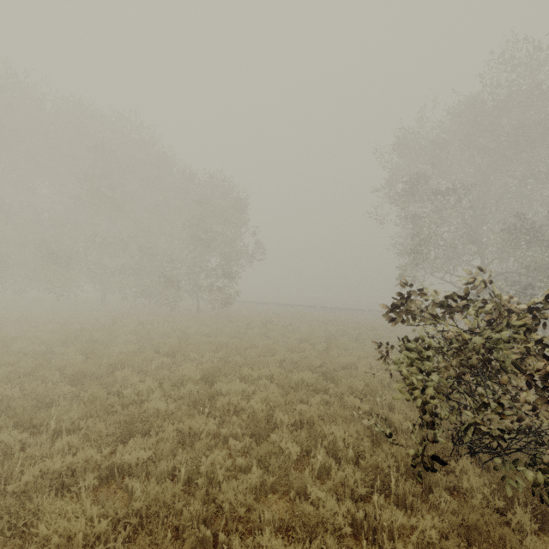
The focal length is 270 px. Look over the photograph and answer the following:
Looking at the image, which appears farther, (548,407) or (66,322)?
(66,322)

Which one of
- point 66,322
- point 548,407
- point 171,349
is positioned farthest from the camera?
point 66,322

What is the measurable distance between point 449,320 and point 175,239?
23.4 metres

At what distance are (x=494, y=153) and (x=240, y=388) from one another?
2012cm

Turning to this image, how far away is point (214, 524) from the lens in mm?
3824

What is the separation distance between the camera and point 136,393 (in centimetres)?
731

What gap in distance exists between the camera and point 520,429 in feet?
15.3

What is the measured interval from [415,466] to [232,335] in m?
11.3

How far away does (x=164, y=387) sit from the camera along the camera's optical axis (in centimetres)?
732

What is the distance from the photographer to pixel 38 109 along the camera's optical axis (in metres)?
20.3

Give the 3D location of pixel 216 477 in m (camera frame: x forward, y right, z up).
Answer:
(4.33, -0.91, -3.20)

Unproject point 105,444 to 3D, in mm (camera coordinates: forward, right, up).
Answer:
(4883, -3014, -3029)

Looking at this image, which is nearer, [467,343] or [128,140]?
[467,343]

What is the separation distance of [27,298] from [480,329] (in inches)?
1193

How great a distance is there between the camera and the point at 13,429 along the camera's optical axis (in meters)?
4.95

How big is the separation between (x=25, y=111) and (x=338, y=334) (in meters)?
27.7

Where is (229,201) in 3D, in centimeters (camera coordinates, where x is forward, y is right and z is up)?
(2302, -378, 615)

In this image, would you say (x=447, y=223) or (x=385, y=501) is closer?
(x=385, y=501)

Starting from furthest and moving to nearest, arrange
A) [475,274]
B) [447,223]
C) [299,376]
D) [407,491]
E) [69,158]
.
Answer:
[69,158] → [447,223] → [299,376] → [475,274] → [407,491]

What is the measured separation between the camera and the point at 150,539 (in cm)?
326

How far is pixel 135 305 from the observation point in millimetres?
23672

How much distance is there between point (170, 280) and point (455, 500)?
1954 cm

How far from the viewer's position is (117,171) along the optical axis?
2127cm
